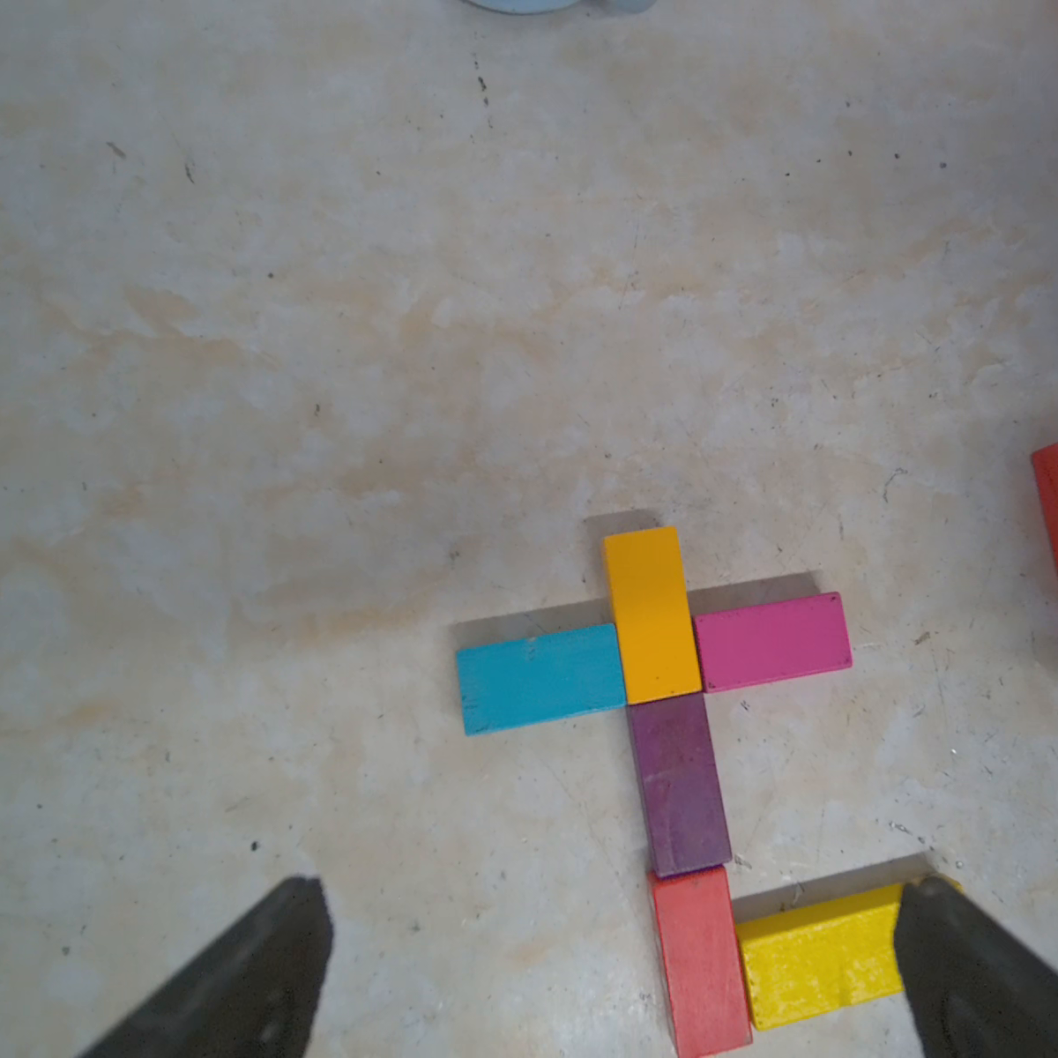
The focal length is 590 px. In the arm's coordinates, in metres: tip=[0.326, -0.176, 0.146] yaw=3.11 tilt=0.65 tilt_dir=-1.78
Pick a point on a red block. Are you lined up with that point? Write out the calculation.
Red block: pixel (695, 909)
Spot straight below the gripper: (545, 756)
Error right in the picture ≈ 0.053 m
Error up in the picture ≈ -0.047 m
Picture right, in the arm's axes = (cos(yaw), sin(yaw)) = (cos(3.11), sin(3.11)) = (-1.000, 0.032)
Picture up, in the arm's axes = (-sin(yaw), cos(yaw)) = (-0.032, -1.000)
Move = error right × picture right + error up × picture up = 0.053 × (-1.000, 0.032) + (-0.047) × (-0.032, -1.000) = (-0.051, 0.049) m
Goal = tip + move = (0.326, -0.176) + (-0.051, 0.049) = (0.275, -0.127) m
Distance to move = √((-0.051)² + 0.049²) = 0.071 m
Lined up (within 0.02 m)? 0.071 ≥ 0.02, so no
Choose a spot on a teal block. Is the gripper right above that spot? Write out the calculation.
Teal block: pixel (548, 677)
Spot straight below the gripper: (545, 756)
Error right in the picture ≈ 0.000 m
Error up in the picture ≈ 0.028 m
Picture right, in the arm's axes = (cos(yaw), sin(yaw)) = (cos(3.11), sin(3.11)) = (-1.000, 0.032)
Picture up, in the arm's axes = (-sin(yaw), cos(yaw)) = (-0.032, -1.000)
Move = error right × picture right + error up × picture up = 0.000 × (-1.000, 0.032) + 0.028 × (-0.032, -1.000) = (-0.001, -0.028) m
Goal = tip + move = (0.326, -0.176) + (-0.001, -0.028) = (0.325, -0.204) m
Distance to move = √((-0.001)² + (-0.028)²) = 0.028 m
Lined up (within 0.02 m)? 0.028 ≥ 0.02, so no
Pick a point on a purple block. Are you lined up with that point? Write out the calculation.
Purple block: pixel (666, 725)
Spot straight below the gripper: (545, 756)
Error right in the picture ≈ 0.044 m
Error up in the picture ≈ 0.012 m
Picture right, in the arm's axes = (cos(yaw), sin(yaw)) = (cos(3.11), sin(3.11)) = (-1.000, 0.032)
Picture up, in the arm's axes = (-sin(yaw), cos(yaw)) = (-0.032, -1.000)
Move = error right × picture right + error up × picture up = 0.044 × (-1.000, 0.032) + 0.012 × (-0.032, -1.000) = (-0.044, -0.011) m
Goal = tip + move = (0.326, -0.176) + (-0.044, -0.011) = (0.282, -0.187) m
Distance to move = √((-0.044)² + (-0.011)²) = 0.045 m
Lined up (within 0.02 m)? 0.045 ≥ 0.02, so no
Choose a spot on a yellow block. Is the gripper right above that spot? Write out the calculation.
Yellow block: pixel (642, 556)
Spot straight below the gripper: (545, 756)
Error right in the picture ≈ 0.035 m
Error up in the picture ≈ 0.070 m
Picture right, in the arm's axes = (cos(yaw), sin(yaw)) = (cos(3.11), sin(3.11)) = (-1.000, 0.032)
Picture up, in the arm's axes = (-sin(yaw), cos(yaw)) = (-0.032, -1.000)
Move = error right × picture right + error up × picture up = 0.035 × (-1.000, 0.032) + 0.070 × (-0.032, -1.000) = (-0.037, -0.069) m
Goal = tip + move = (0.326, -0.176) + (-0.037, -0.069) = (0.289, -0.245) m
Distance to move = √((-0.037)² + (-0.069)²) = 0.078 m
Lined up (within 0.02 m)? 0.078 ≥ 0.02, so no
